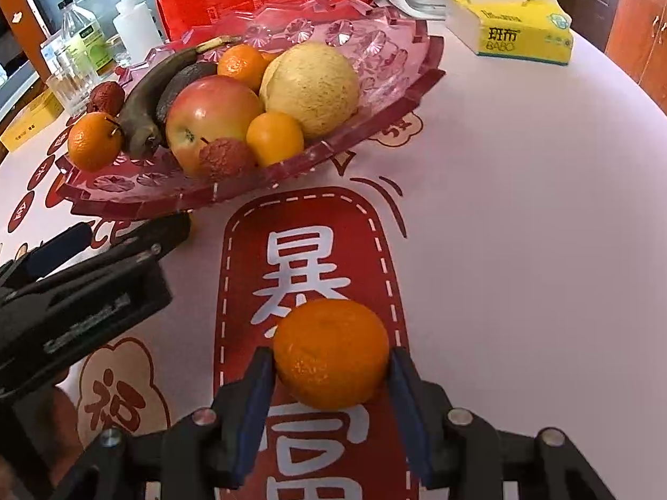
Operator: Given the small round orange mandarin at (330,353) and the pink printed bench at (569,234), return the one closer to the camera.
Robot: small round orange mandarin
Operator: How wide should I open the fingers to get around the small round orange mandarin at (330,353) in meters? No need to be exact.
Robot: 0.04
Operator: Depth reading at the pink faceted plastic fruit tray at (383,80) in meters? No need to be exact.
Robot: 0.19
